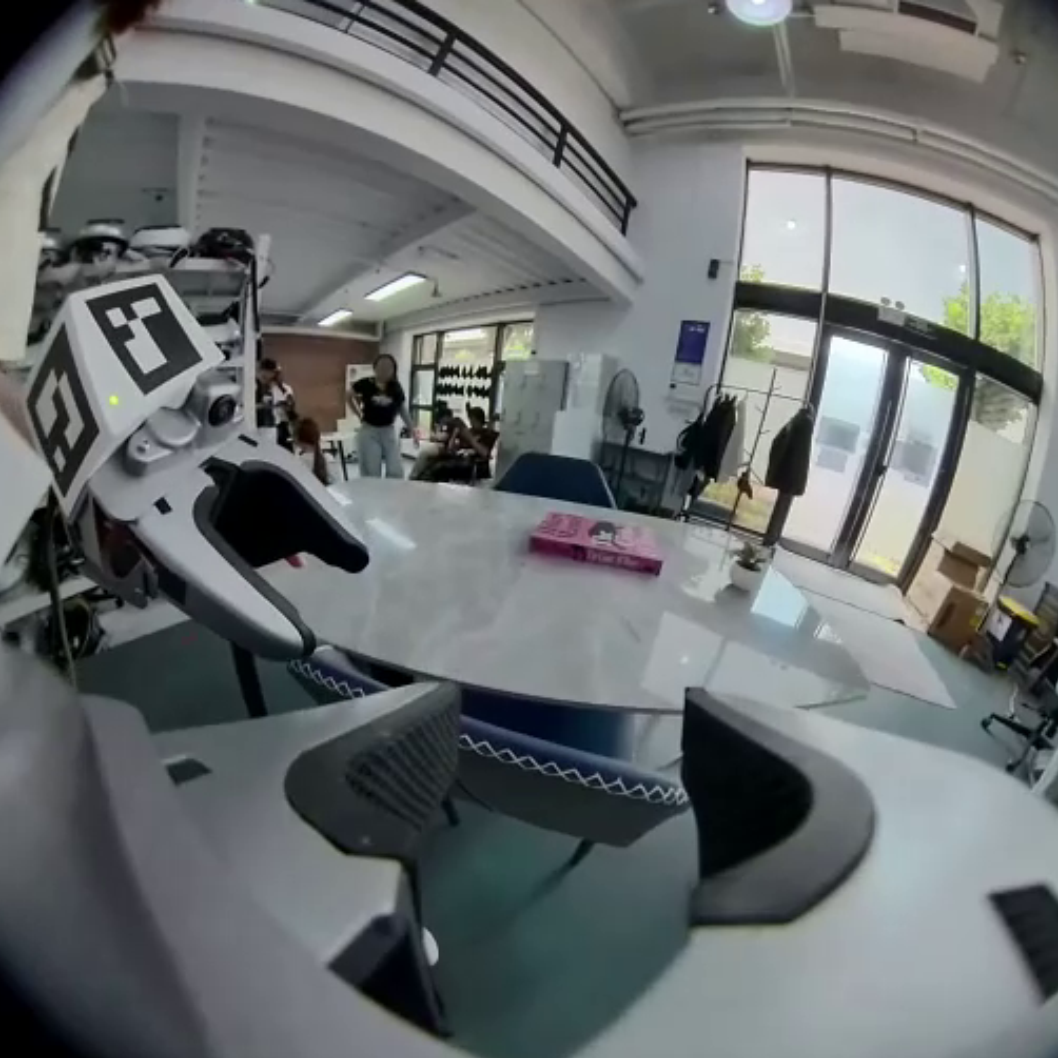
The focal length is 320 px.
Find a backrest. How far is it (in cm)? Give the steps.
Location: (538, 473)
Opposite edges: (509, 469), (607, 486)
Size in pixels = √((607 - 509)² + (486 - 469)²) = 99 px
Real size ≈ 34.8 cm
Distance = focal length · real size / size in pixels = 320 · 34.8 / 99 = 112.5 cm
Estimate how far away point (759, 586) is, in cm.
58.3
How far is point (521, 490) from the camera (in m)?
1.078
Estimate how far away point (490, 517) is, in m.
0.732
